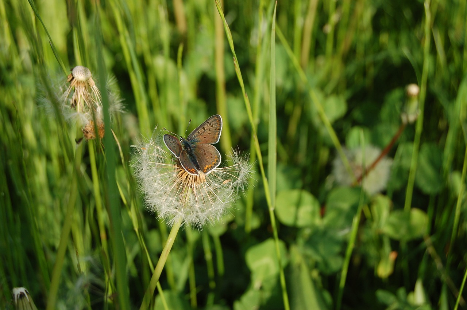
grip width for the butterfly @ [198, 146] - 1 in
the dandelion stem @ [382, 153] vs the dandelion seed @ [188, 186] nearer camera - the dandelion seed
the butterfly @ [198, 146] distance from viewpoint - 9 in
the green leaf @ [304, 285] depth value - 11 in
